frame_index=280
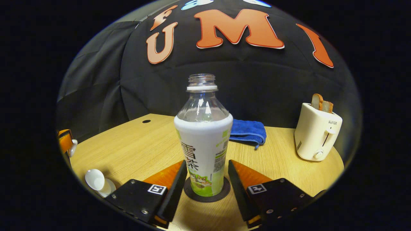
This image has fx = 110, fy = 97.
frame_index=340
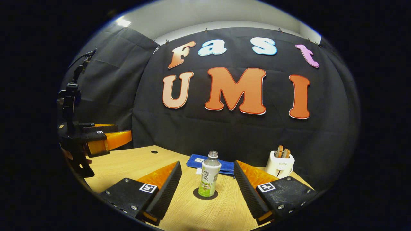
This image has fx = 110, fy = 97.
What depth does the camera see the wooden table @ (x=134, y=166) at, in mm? ~383 mm.
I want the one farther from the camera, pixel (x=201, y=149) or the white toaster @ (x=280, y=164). Pixel (x=201, y=149).
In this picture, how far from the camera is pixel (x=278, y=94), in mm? ~453 mm.
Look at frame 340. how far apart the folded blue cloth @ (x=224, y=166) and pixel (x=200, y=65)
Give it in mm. ~748 mm.
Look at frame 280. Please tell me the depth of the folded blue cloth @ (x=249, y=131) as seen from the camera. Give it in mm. ~304 mm.
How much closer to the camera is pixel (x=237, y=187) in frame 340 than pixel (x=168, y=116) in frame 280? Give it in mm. 245 mm.
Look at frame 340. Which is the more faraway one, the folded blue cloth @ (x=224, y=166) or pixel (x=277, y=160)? The folded blue cloth @ (x=224, y=166).
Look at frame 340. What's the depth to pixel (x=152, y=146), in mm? ~753 mm.
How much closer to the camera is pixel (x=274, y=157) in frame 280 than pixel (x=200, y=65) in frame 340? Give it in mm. 438 mm.
